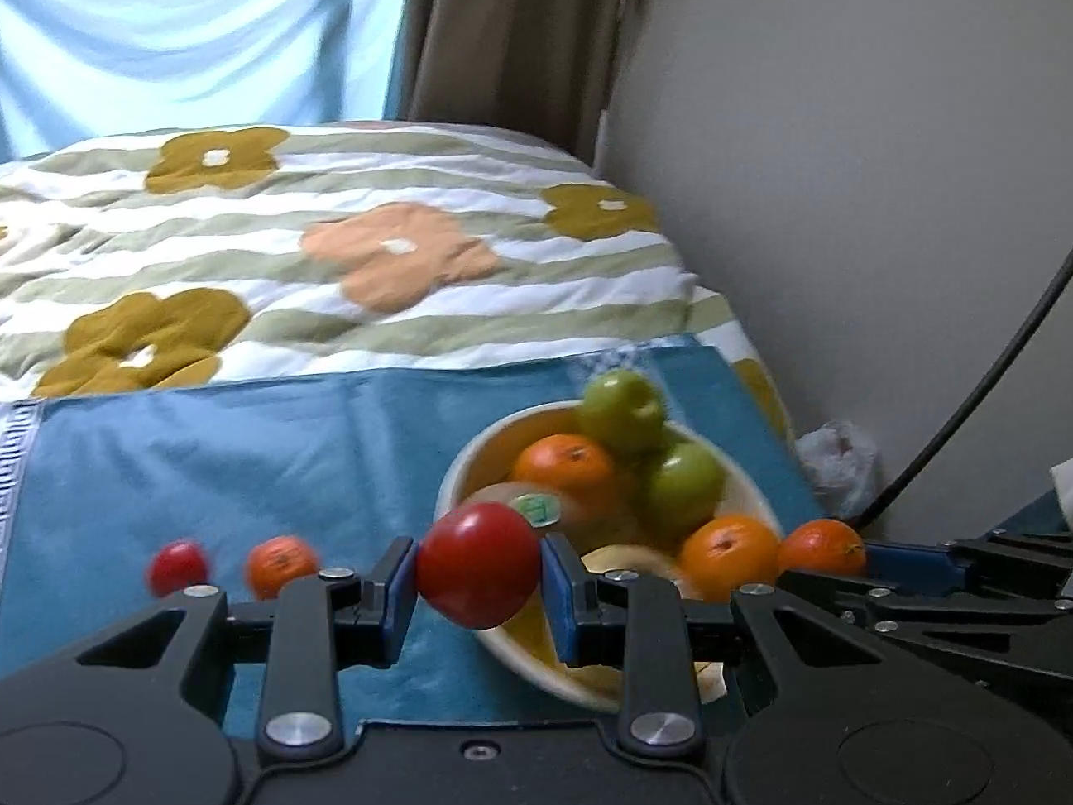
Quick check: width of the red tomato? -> Somewhere near 2.9 cm.
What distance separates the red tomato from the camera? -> Depth: 14.0 cm.
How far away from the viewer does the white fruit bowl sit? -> Somewhere near 33.2 cm.
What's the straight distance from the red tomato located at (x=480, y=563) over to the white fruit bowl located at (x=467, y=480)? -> 19.2 cm
